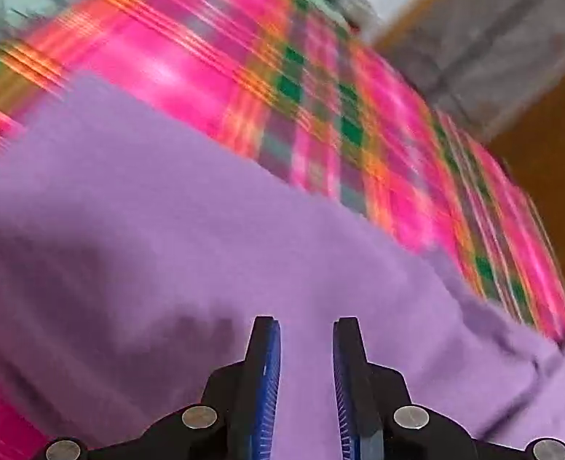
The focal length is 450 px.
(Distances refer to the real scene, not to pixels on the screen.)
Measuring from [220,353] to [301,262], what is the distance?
0.074 metres

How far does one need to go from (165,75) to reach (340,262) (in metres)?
0.188

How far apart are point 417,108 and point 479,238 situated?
0.243 meters

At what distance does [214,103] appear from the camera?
0.328 metres

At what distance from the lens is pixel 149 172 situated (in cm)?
21.0

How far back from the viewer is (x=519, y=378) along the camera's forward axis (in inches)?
10.86

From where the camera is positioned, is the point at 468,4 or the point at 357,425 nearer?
the point at 357,425

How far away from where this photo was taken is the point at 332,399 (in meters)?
0.206

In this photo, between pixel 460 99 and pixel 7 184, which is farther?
pixel 460 99

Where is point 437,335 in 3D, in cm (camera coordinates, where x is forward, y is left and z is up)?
(23.9, -8.6, -6.0)

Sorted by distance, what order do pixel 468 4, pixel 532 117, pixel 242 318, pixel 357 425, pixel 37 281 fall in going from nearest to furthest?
1. pixel 357 425
2. pixel 37 281
3. pixel 242 318
4. pixel 468 4
5. pixel 532 117

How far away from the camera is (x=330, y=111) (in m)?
0.440

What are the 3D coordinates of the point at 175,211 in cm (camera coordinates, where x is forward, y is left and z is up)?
(20.8, 5.0, 0.9)

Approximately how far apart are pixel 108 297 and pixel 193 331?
3.8 centimetres

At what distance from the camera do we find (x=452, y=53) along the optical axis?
5.713ft

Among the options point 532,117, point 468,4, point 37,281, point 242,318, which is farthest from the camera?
point 532,117

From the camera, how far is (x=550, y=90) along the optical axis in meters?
1.739

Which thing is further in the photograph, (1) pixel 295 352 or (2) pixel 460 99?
(2) pixel 460 99

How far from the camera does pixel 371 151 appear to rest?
44.3cm

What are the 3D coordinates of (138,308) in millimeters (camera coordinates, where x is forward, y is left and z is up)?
(170, 57, -31)

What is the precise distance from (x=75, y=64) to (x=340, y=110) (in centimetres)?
27.6

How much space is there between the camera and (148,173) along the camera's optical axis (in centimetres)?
20.8

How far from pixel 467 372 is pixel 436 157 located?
0.373m
